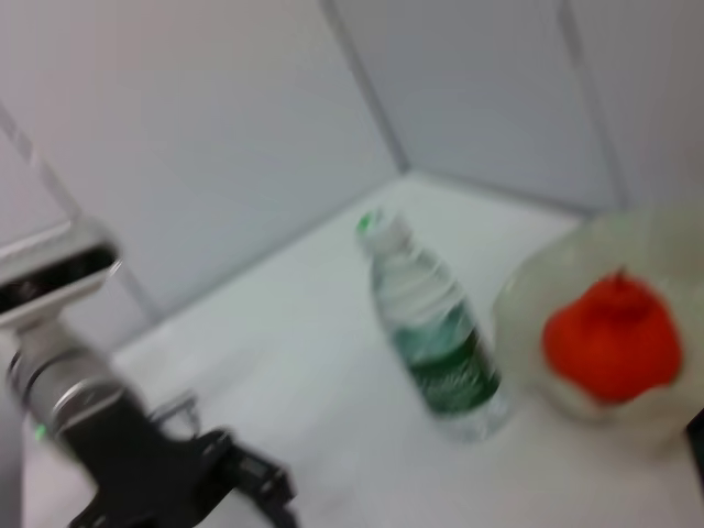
nearer item, the point at <641, 320> vs the point at <200, 273> - The point at <641, 320>.
pixel of the bottle - <435, 341>
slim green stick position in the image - Not in this picture.
orange (x, y) - <611, 341>
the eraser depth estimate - Eraser not found.
